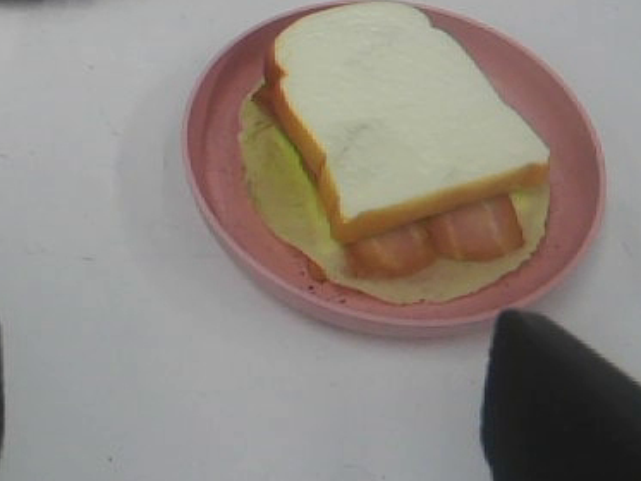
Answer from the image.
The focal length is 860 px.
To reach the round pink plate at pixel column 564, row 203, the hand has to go right.
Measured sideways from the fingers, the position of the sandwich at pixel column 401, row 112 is 8 centimetres right.
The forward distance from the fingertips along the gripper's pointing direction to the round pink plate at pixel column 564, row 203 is 28 centimetres.
